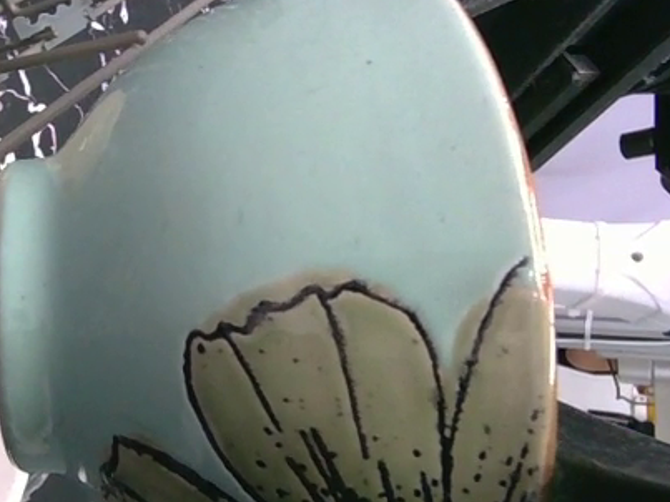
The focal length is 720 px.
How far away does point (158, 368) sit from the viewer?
8.7 centimetres

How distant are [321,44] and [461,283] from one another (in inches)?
1.37

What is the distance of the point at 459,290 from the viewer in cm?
8.0

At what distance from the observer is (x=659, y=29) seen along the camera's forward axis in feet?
0.54

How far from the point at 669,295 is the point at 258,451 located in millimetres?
457

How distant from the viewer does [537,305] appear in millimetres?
79

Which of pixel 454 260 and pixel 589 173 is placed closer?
pixel 454 260

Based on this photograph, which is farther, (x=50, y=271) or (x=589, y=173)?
(x=589, y=173)

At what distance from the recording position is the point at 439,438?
8.2 cm

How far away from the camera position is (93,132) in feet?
0.33

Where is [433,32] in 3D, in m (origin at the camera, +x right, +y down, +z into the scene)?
(0.011, -0.026, 0.089)

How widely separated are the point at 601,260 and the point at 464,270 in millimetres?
443

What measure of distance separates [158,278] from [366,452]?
0.03 meters

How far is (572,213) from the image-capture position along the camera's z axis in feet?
2.58

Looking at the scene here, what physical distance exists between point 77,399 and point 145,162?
3.4 centimetres

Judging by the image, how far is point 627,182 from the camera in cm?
75.6

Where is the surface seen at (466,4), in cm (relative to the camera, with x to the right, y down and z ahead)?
(2.4, -4.8, 14.5)

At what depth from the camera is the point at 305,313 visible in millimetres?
82

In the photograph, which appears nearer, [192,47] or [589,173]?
[192,47]

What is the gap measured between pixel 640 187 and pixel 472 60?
720mm

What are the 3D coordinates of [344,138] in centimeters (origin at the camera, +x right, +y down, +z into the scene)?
(0.1, -1.3, 8.5)
